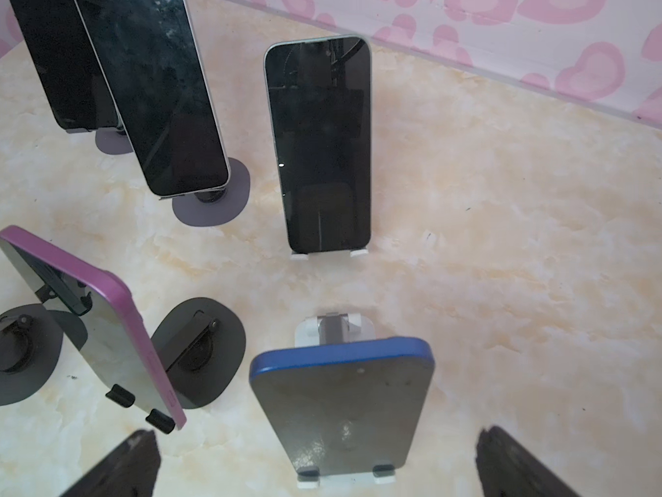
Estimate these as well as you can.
Prompt: Does the blue-edged phone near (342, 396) lie more than 1 cm from the gripper's line of approach?
Response: Yes

Prompt: Hey, can you tell me whether the black stand near (15, 352) is closer to the camera or farther from it than the blue-edged phone near (342, 396)?
Response: Farther

Prompt: Based on the image, should the gripper go right or left to line up with the black stand near (15, 352)?
Response: Left

Prompt: The purple phone near (100, 317): which way does the blue-edged phone near (342, 396) have to move to get there, right or left?
Response: Left

